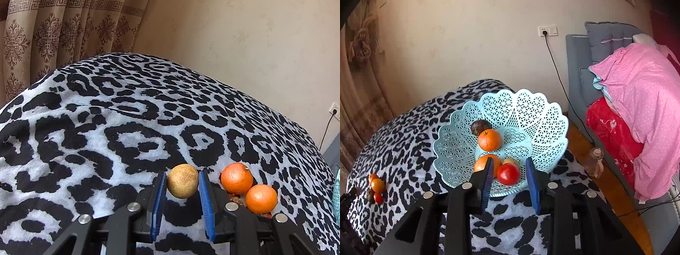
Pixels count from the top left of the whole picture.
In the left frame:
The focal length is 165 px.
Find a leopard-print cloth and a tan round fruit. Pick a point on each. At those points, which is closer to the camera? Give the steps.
Leopard-print cloth: at (104, 144), depth ≈ 16.8 cm
Tan round fruit: at (183, 180), depth ≈ 11.9 cm
Depths: 11.9 < 16.8
Closer: tan round fruit
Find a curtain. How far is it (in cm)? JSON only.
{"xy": [64, 37], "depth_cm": 37.0}
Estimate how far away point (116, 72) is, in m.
0.291
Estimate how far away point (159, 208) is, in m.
0.086
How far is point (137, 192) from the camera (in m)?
0.145
